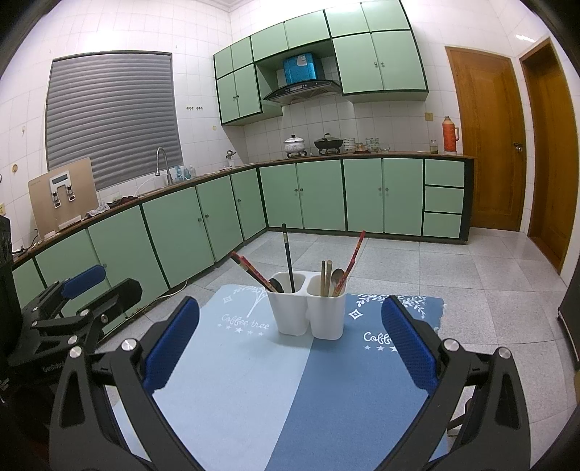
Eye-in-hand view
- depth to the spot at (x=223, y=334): 0.46 m
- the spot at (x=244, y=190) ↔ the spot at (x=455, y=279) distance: 2.04 m
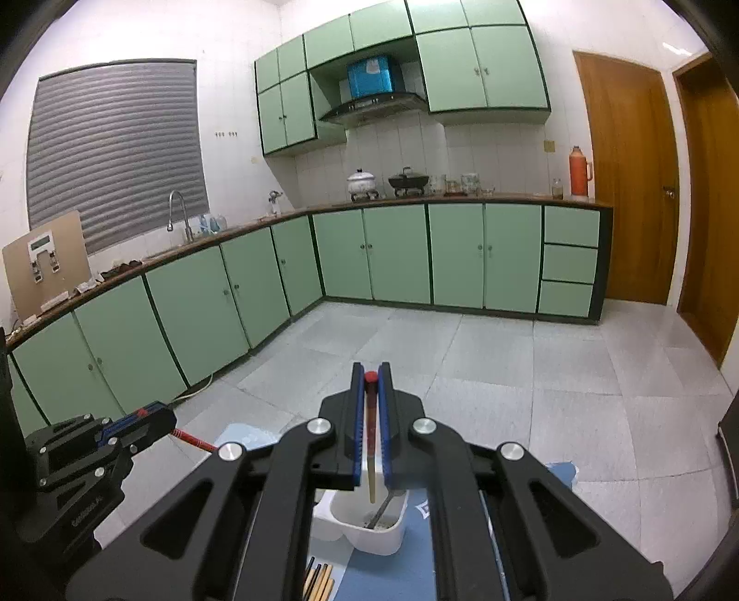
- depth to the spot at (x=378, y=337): 1.77 m
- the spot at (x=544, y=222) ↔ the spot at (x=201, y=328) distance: 2.05 m
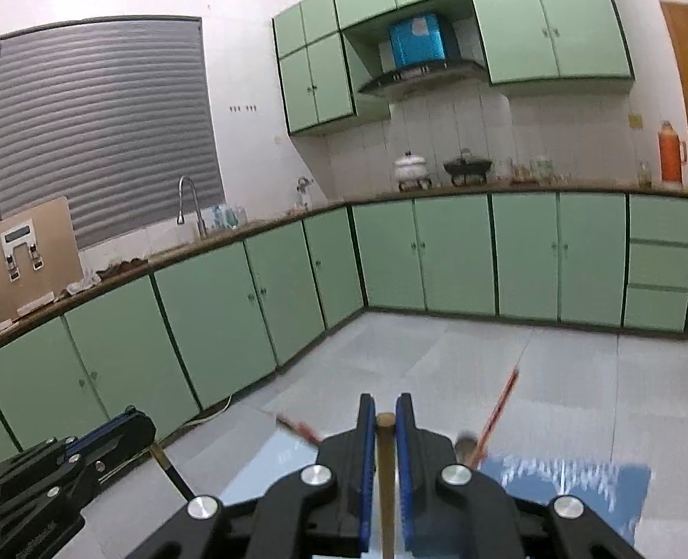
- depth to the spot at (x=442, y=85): 2.14 m
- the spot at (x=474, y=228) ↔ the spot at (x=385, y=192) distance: 0.84 m
